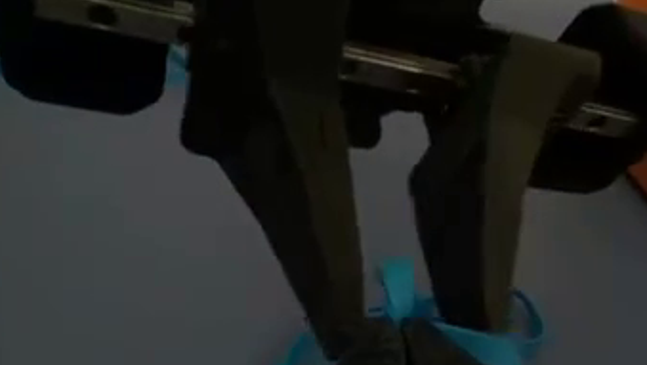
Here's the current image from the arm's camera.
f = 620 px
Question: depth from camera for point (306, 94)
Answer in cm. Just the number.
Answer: 12.9

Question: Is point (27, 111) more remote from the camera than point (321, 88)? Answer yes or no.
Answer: Yes.

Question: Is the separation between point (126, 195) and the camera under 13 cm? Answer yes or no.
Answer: No.

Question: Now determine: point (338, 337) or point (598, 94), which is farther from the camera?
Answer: point (598, 94)

